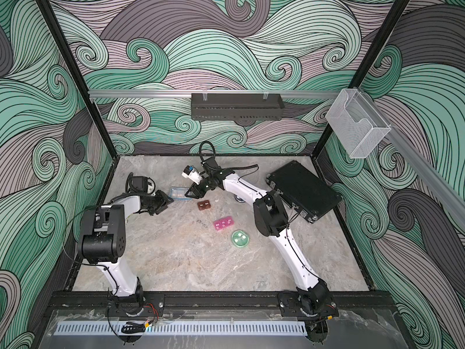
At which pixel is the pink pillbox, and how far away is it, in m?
(219, 224), 0.940 m
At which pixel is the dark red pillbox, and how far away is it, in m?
(203, 204), 0.993 m
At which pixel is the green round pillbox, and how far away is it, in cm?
(240, 238), 89.8 cm
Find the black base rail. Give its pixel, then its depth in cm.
(71, 302), 76.2 cm
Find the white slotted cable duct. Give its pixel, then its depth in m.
(277, 328), 0.710 m
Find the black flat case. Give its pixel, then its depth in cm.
(310, 197), 99.7 cm
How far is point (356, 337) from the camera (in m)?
0.704
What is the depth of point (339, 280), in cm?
80.9
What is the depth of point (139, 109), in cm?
106.3
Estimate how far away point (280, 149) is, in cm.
125.5
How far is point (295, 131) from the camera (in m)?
1.174
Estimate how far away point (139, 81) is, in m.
0.947
